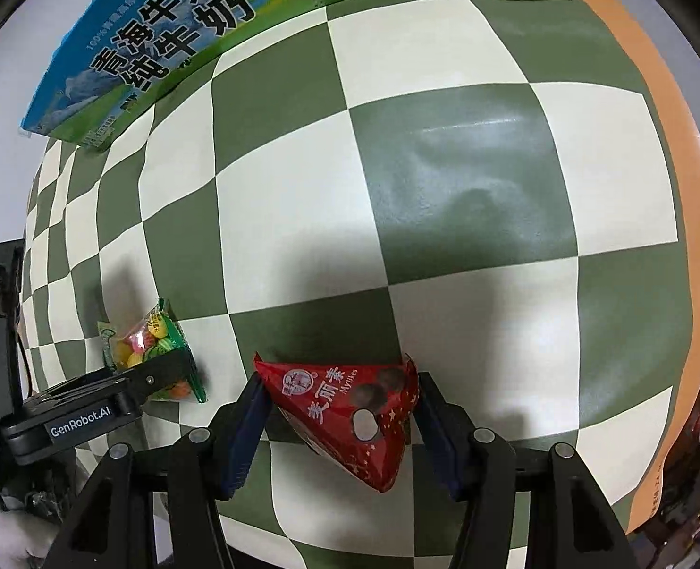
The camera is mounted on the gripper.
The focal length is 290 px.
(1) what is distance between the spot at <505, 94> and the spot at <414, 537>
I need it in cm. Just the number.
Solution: 21
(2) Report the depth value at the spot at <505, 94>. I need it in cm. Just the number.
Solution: 9
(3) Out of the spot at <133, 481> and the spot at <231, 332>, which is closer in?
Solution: spot at <133, 481>
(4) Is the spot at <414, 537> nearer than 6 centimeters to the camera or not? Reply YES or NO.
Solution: NO
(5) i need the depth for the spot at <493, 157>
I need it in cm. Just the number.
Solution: 9
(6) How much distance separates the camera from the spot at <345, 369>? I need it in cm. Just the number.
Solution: 10
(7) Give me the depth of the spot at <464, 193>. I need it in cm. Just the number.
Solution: 10
